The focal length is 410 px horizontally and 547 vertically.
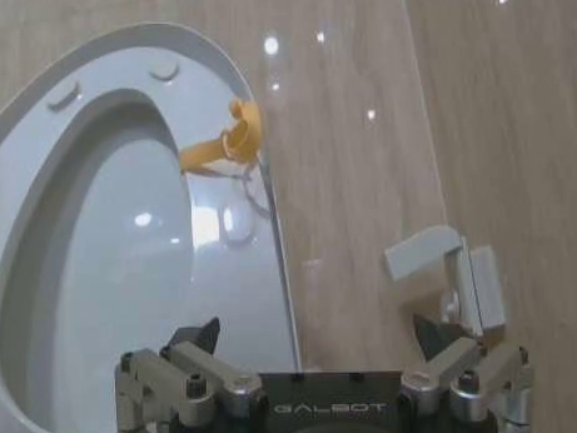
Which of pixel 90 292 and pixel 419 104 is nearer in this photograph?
pixel 90 292

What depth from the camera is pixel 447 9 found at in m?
0.582

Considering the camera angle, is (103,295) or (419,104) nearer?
(103,295)

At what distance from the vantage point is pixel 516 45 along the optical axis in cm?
42.9

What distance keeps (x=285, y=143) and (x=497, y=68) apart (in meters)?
0.354

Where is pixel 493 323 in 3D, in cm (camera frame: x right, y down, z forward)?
(28.0, 10.9, 54.1)

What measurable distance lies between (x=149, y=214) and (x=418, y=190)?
41.8 centimetres

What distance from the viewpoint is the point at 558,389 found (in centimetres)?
43.9

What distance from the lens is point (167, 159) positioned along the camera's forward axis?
1.634ft

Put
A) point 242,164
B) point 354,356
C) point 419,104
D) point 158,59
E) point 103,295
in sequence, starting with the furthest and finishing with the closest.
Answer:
1. point 419,104
2. point 354,356
3. point 158,59
4. point 103,295
5. point 242,164

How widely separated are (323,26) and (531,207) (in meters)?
0.460

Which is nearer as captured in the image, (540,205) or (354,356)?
(540,205)

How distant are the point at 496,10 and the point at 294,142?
353 millimetres

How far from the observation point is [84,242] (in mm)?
480

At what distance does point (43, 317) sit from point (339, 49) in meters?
0.565

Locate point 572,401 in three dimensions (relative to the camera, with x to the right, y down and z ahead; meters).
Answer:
(0.304, 0.148, 0.420)

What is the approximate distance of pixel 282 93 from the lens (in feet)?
2.430

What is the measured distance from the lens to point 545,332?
45.3 cm

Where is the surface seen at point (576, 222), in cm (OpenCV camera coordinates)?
(27.7, 0.4, 37.5)

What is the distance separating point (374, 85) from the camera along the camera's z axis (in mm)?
715

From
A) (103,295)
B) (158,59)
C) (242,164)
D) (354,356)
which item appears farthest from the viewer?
(354,356)

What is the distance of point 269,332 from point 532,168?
0.318 meters

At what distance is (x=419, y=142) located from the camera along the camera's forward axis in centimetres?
67.7
